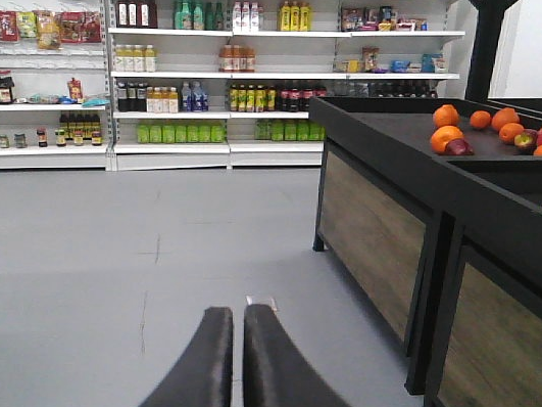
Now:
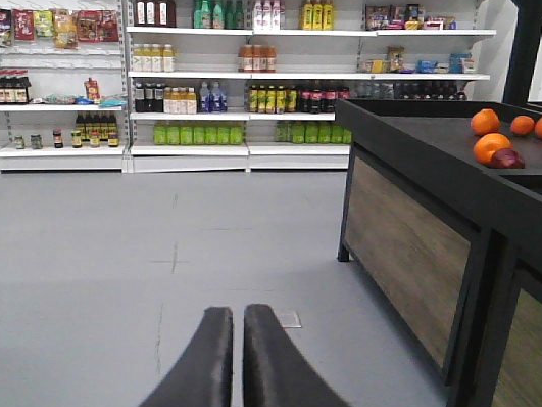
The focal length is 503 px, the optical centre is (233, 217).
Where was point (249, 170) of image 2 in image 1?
[230, 167]
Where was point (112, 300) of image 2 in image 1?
[98, 289]
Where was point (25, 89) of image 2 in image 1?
[8, 89]
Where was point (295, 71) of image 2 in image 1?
[274, 71]
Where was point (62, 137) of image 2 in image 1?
[46, 136]
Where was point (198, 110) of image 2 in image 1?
[180, 109]
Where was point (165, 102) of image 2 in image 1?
[148, 102]
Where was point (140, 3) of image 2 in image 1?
[122, 5]
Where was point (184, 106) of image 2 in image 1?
[166, 105]
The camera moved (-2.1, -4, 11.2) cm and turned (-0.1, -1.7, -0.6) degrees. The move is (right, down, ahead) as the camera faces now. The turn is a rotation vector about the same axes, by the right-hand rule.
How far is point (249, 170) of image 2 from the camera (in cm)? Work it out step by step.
Match in image 1: (230, 167)
Lens distortion: small
Corrected for the turn = (230, 167) rotated by (0.1, 1.7, 0.6) degrees = (245, 166)
Parallax in x = 245 - 249 = -4 px, too small to triangulate
Depth ≈ 391.3 cm
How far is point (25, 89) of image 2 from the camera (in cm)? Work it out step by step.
Match in image 1: (8, 89)
Lens distortion: small
Corrected for the turn = (8, 89) rotated by (0.1, 1.7, 0.6) degrees = (27, 87)
Parallax in x = 27 - 25 = 2 px, too small to triangulate
Depth ≈ 369.7 cm
